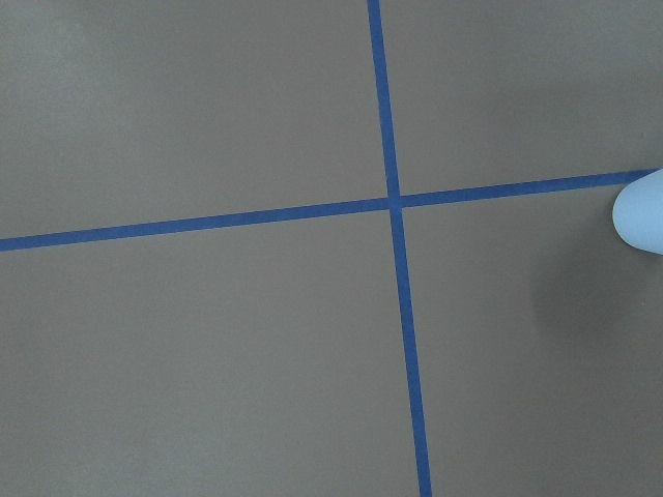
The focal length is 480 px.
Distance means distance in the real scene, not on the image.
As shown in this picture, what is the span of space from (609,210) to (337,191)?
224mm

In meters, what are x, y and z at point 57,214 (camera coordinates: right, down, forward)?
(-0.231, -0.030, 0.405)

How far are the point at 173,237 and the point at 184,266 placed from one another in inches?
1.03

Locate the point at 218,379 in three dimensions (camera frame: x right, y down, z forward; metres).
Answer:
(-0.095, 0.108, 0.403)

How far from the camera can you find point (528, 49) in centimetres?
39.3

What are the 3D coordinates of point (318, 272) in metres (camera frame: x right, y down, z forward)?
(-0.011, 0.019, 0.400)

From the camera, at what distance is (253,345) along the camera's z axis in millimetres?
402

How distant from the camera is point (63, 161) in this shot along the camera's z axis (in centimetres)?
40.4

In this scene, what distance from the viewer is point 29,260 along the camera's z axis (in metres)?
0.406

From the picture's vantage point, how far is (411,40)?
0.396 meters

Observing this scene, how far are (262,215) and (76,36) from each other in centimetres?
21.8

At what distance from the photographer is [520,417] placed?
0.397 metres

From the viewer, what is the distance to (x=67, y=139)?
40.4cm

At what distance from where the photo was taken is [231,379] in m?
0.403

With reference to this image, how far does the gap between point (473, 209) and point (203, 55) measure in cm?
25.8

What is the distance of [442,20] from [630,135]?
18.0cm

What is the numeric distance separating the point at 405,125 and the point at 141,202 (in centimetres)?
22.9

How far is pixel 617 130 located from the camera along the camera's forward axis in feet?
1.288
